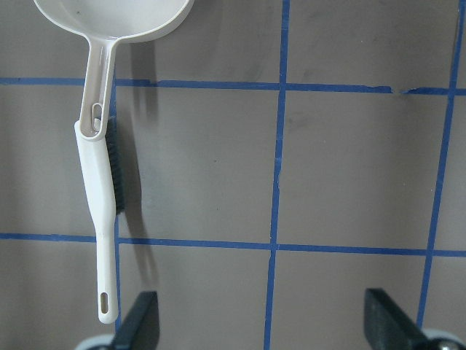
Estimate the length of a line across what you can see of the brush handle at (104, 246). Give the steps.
Actual size ≈ 24.9 cm
Edge pixels: (91, 140), (114, 320)
Size in pixels = √((114 - 91)² + (320 - 140)²) = 181 px
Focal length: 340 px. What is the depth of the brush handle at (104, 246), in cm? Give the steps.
Distance from the camera = focal length · actual size / size in pixels = 340 · 24.9 / 181 = 46.8 cm
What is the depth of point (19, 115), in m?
0.496
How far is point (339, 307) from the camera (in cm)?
52.9
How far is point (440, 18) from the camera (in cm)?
45.3
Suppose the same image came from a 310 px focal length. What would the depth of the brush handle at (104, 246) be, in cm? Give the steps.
Distance from the camera = focal length · actual size / size in pixels = 310 · 24.9 / 181 = 42.6 cm
